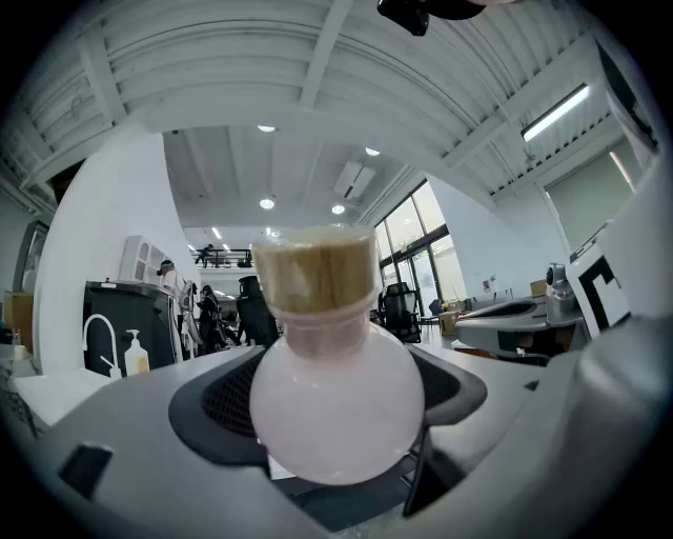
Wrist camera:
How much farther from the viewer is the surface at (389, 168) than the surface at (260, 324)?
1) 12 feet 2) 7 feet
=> 1)
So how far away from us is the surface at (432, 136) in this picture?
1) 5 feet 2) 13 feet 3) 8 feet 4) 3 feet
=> 1)
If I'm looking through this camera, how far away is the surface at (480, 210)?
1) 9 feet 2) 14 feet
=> 1)
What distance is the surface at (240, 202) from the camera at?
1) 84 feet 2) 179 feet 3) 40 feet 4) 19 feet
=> 4)
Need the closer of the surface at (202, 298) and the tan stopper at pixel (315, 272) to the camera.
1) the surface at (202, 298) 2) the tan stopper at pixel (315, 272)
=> 2)
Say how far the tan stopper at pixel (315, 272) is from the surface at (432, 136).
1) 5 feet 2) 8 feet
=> 2)
